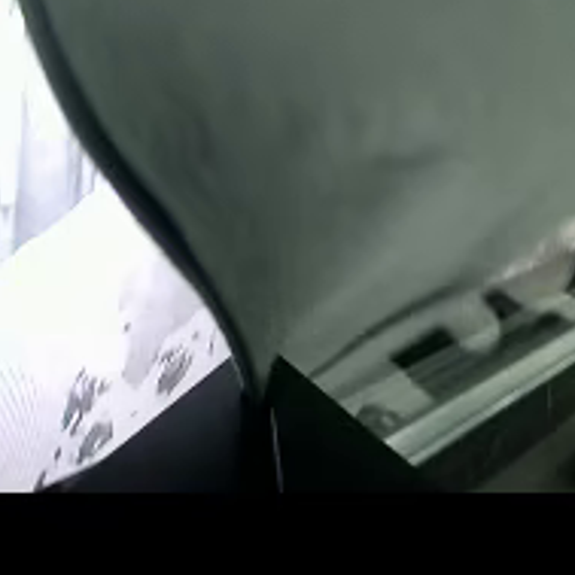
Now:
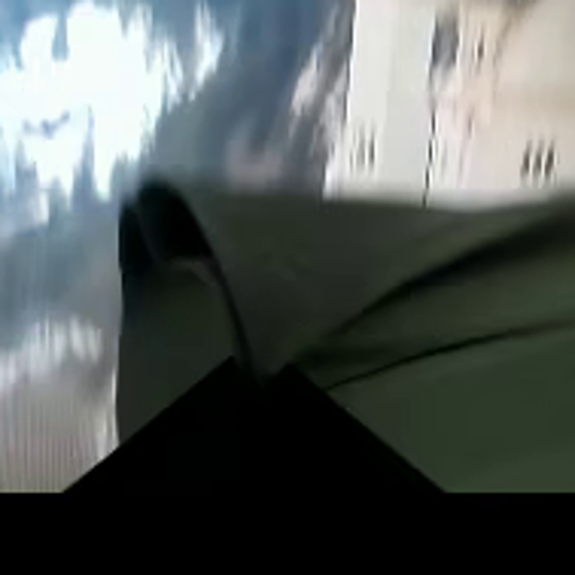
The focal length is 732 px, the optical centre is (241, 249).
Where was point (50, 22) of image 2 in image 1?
out of view
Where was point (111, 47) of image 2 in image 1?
out of view
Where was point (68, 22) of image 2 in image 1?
out of view
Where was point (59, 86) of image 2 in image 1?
out of view
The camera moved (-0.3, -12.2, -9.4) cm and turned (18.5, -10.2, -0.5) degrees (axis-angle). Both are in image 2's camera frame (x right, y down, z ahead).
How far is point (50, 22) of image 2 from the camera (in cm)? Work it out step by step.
Same point in image 1: out of view, so can't triangulate
Depth by eye ≈ 22.2 cm
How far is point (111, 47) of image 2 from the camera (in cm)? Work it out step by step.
Same point in image 1: out of view, so can't triangulate
Depth by eye ≈ 23.3 cm
